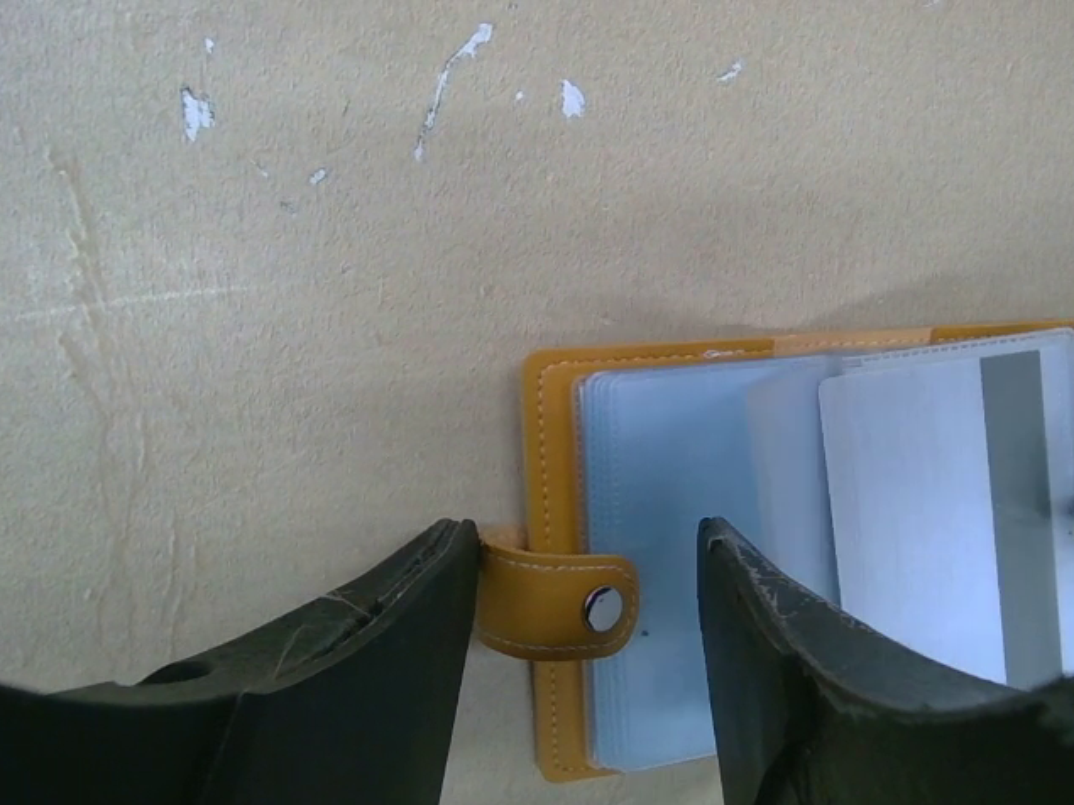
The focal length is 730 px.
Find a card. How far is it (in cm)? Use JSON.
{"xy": [927, 508], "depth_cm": 16.9}
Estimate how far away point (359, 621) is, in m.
0.089
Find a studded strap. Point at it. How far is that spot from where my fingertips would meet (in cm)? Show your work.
Where the fingertips would meet: pixel (585, 536), depth ≈ 14.8 cm
Studded strap: pixel (564, 601), depth ≈ 14.3 cm
Forward = object depth − fingertip depth = 14.3 − 14.8 = -0.5 cm
Right of the fingertips ≈ -0.4 cm
Down from the fingertips ≈ 1.2 cm
Straight-line distance = √(forward² + right² + down²) = √((-0.5)² + (-0.4)² + 1.2²) = 1.4 cm
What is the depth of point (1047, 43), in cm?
18.1
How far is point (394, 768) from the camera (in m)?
0.092
